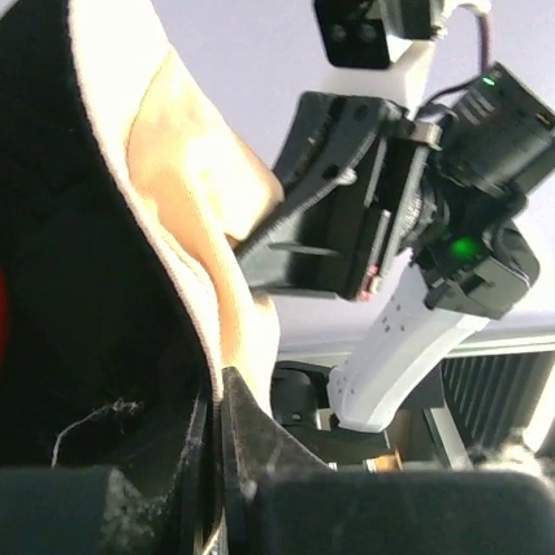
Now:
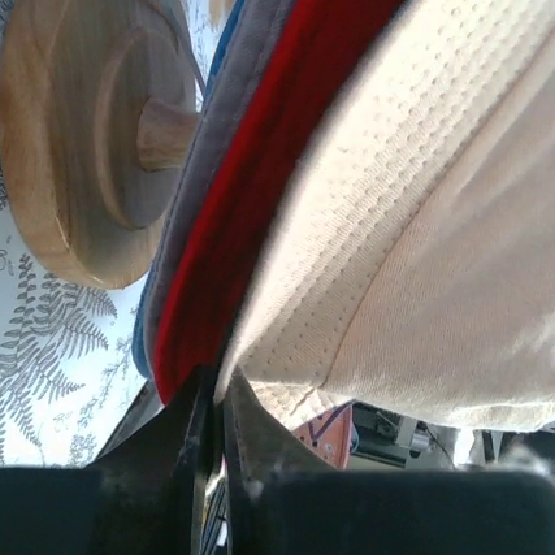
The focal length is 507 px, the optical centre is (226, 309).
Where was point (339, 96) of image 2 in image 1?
out of view
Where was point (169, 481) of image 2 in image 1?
on the gripper
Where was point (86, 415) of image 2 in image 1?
out of view
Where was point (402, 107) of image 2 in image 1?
out of view
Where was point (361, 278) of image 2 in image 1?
out of view
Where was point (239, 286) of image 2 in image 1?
moved
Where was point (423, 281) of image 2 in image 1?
out of view
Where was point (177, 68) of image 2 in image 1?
out of view
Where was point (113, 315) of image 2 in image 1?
out of view
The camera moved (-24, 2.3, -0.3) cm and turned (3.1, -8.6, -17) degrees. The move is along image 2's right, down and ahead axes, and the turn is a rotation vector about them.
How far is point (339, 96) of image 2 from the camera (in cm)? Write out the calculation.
Match in image 1: out of view, so can't triangulate
Depth by eye ≈ 13.0 cm
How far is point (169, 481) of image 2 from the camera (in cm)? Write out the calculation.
Match in image 1: it moves with the camera, so can't triangulate
Depth by eye ≈ 6.7 cm
